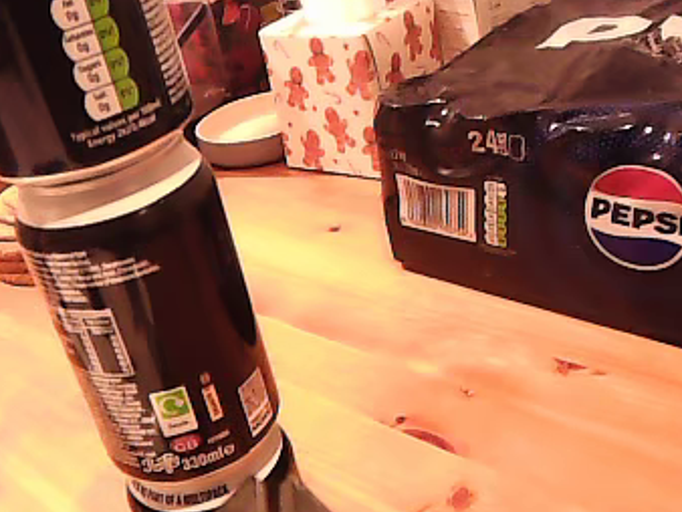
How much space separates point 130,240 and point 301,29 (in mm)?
528

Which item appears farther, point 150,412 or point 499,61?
point 499,61

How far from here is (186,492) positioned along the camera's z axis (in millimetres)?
295

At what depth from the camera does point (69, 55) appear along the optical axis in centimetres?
22.0

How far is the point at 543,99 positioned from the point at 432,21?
25.7 cm

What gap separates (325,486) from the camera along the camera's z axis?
45.4cm

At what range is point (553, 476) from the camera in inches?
17.08

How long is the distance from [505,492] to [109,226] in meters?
0.261

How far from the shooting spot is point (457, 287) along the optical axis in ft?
1.960

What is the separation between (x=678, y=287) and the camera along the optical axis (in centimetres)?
48.1

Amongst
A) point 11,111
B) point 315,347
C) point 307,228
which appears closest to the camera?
point 11,111

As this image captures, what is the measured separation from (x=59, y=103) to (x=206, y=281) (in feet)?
0.230

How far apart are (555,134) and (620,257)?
73mm

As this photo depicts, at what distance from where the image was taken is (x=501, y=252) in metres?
0.557

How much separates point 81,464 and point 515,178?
0.295 metres

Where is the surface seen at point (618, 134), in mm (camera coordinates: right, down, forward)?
(138, -60, 478)

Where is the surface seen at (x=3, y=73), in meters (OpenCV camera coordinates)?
(-0.082, -0.045, 0.220)

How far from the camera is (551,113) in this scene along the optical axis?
50.7cm

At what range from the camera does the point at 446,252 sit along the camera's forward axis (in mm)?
589

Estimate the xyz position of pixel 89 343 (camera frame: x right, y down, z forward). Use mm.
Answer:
(-75, 26, 266)

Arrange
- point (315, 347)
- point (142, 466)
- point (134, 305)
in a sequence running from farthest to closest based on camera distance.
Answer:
point (315, 347)
point (142, 466)
point (134, 305)

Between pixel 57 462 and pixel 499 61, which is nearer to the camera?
pixel 57 462

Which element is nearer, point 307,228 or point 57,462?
point 57,462
